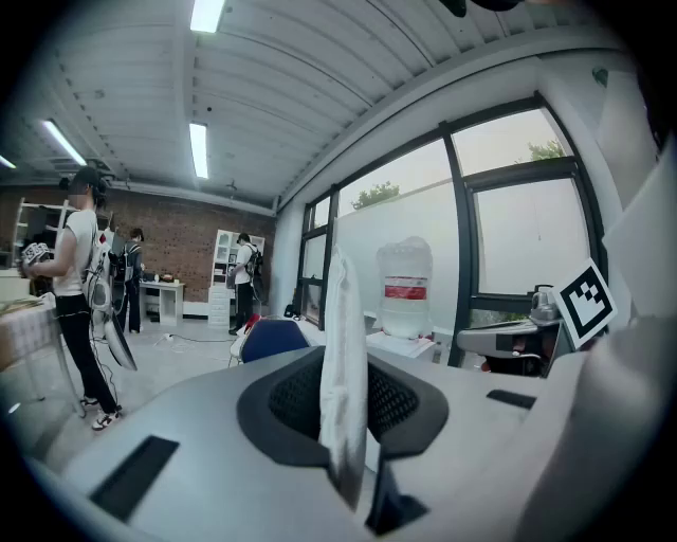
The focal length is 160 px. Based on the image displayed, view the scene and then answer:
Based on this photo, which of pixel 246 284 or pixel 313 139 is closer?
pixel 313 139

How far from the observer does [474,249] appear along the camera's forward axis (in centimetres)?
95.9

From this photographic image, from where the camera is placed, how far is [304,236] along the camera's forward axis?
3166mm

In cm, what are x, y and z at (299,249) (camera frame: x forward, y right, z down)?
(321.2, -78.8, -38.1)

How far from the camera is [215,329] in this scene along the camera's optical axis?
2.547m

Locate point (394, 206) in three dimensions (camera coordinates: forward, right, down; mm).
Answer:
(1645, 609, -670)

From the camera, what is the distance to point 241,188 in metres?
3.188

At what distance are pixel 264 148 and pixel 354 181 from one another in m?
1.502

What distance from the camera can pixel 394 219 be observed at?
1.642 meters

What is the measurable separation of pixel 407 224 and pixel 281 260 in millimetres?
2611

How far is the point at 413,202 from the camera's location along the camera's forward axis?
4.791ft

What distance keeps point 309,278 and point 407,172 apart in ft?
7.302

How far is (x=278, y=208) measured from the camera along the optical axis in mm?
3769

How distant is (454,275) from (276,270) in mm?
3380

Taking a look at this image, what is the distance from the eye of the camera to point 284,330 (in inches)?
41.78

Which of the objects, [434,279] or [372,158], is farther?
[372,158]

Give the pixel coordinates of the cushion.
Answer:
[344,350]

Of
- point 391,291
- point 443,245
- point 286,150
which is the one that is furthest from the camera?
point 286,150
